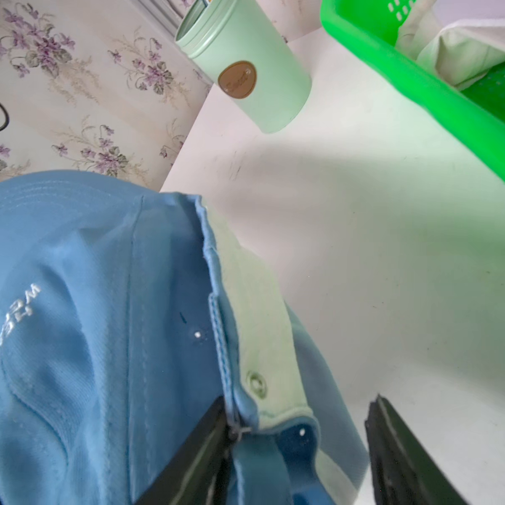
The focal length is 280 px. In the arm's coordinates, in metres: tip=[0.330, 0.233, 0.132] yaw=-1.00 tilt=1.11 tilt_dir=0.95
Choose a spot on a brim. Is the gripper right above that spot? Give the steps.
Brim: pixel (19, 196)
Where the gripper would land: (297, 412)
Gap right in the picture ~ -0.161 m
Gap up in the picture ~ 0.112 m
Picture right, in the arm's axes = (cos(yaw), sin(yaw)) = (cos(-1.00), sin(-1.00)) = (0.540, -0.841)
Picture up, in the arm's axes = (-sin(yaw), cos(yaw)) = (0.841, 0.540)
Move = gap right * picture right + gap up * picture up = -0.161 * (0.540, -0.841) + 0.112 * (0.841, 0.540) = (0.007, 0.196) m
Target = tip + move = (0.330, 0.233) + (0.007, 0.196) = (0.337, 0.429) m
Length of the move = sqrt(0.007**2 + 0.196**2) = 0.196 m
Lined up (within 0.02 m)? 0.196 >= 0.02, so no
